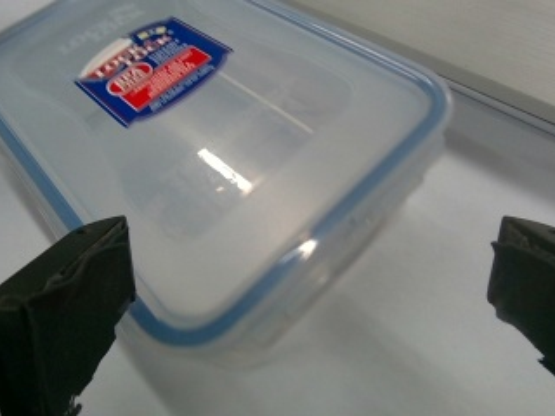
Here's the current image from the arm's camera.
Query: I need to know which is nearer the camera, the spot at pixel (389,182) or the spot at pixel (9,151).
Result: The spot at pixel (389,182)
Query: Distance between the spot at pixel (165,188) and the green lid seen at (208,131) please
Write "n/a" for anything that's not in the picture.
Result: n/a
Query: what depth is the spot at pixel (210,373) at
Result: Approx. 6.1 inches
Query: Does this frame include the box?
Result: Yes
